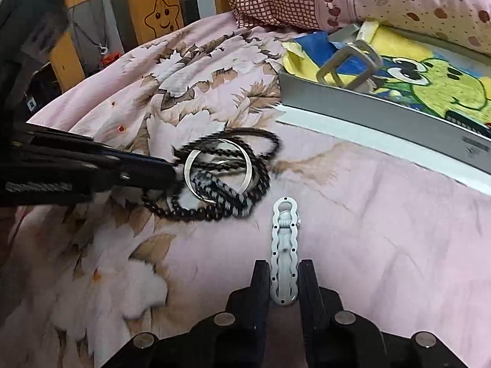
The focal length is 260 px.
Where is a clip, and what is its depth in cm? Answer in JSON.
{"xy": [285, 250], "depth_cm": 13.6}
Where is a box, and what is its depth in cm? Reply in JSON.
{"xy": [437, 147], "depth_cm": 18.2}
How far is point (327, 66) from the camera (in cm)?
22.0
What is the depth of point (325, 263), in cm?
13.2
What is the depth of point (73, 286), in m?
0.124
